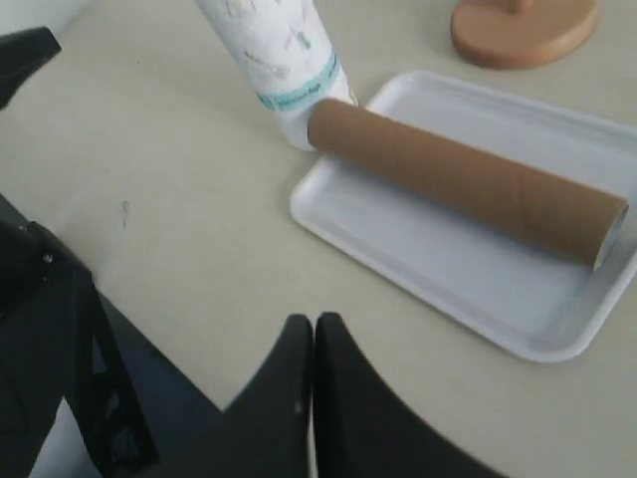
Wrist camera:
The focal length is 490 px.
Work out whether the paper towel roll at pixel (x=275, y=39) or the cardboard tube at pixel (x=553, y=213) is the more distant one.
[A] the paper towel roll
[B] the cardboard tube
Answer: A
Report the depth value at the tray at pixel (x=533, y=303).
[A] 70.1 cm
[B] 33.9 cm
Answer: B
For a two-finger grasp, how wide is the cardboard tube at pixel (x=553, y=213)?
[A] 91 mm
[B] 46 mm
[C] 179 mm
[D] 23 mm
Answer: B
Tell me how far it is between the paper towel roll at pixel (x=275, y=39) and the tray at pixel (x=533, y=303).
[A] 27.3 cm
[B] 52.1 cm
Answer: A
